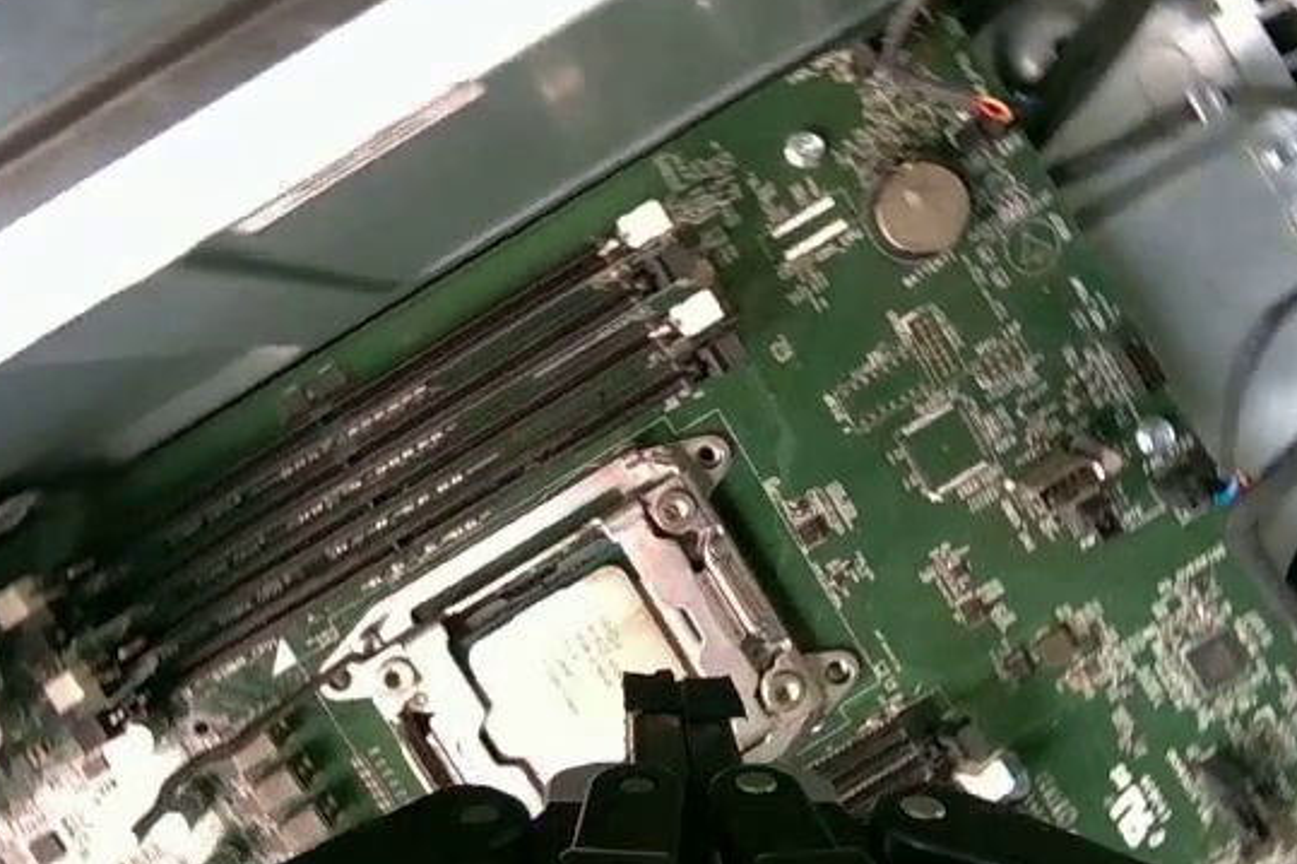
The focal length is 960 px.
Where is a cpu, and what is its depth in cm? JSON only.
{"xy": [557, 665], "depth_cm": 20.1}
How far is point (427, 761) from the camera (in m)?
0.20
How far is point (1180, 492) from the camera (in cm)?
20.6
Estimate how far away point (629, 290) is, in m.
0.20
